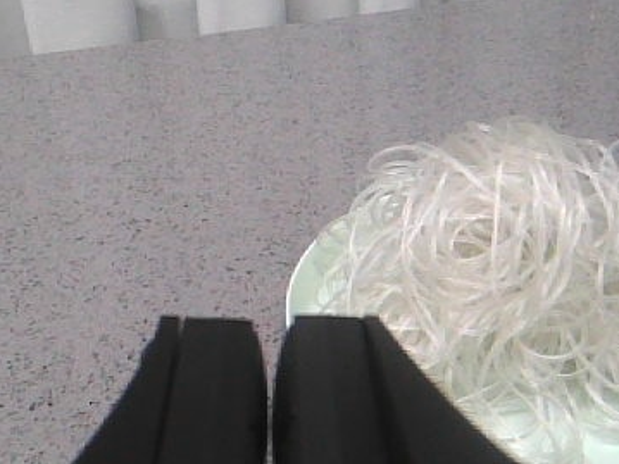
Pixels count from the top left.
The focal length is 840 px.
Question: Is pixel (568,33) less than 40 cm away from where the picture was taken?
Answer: no

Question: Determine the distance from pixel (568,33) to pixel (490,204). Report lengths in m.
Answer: They're about 0.358 m apart.

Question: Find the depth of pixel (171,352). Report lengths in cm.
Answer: About 10.5 cm from the camera.

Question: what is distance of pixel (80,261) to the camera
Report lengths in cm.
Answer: Depth: 42.5 cm.

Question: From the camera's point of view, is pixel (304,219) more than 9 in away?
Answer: yes

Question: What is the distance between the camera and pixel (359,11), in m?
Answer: I'd estimate 0.679 m.

